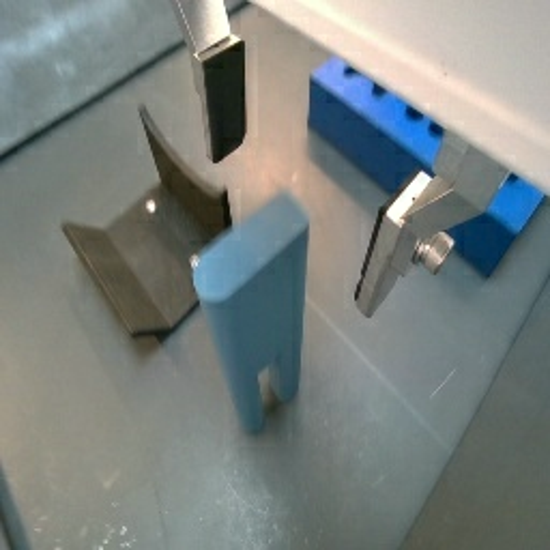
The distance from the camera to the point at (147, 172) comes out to 379 millimeters.
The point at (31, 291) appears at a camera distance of 318 millimeters.
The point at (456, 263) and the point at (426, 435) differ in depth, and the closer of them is the point at (426, 435).
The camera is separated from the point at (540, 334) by 257 millimeters.
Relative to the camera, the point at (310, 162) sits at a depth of 375 millimeters.
